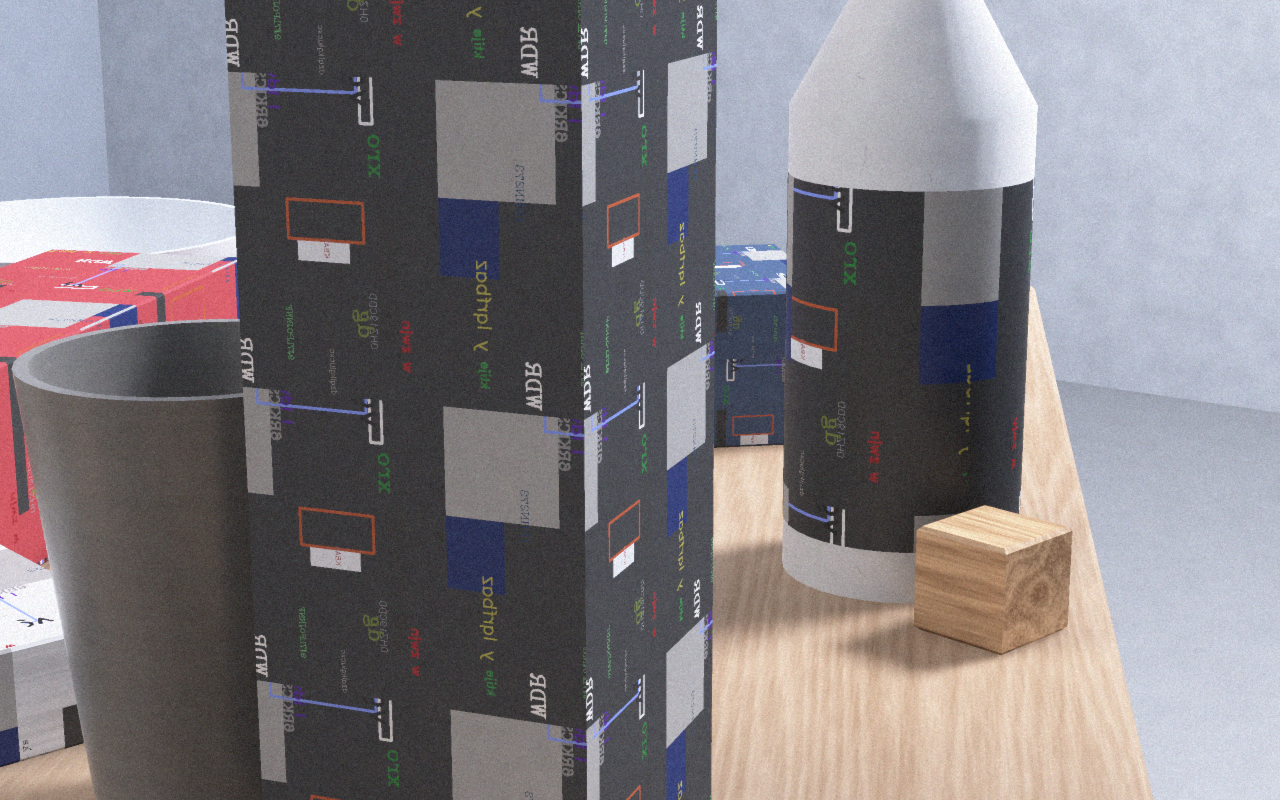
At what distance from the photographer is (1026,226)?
1.984 ft

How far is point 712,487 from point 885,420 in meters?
0.169

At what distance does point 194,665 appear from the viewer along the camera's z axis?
1.446 ft

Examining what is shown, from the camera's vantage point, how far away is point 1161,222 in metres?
3.565

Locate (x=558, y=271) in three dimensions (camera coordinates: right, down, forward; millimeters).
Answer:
(-14, -22, 367)

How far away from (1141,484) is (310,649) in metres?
2.827

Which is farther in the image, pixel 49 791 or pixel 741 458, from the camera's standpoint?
pixel 741 458

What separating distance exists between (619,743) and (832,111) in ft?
0.792

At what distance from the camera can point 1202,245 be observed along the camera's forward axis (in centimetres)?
353.2

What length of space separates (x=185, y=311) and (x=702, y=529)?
343 millimetres

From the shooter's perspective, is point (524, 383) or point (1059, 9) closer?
point (524, 383)

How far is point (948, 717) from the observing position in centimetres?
53.2

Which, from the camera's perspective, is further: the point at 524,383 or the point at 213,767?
the point at 213,767

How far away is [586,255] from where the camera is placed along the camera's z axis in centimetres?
36.6

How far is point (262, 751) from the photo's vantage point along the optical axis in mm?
413

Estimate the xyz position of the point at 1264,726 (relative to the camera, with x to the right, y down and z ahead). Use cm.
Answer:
(65.0, 34.0, 225.9)

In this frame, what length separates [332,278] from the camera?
383 mm
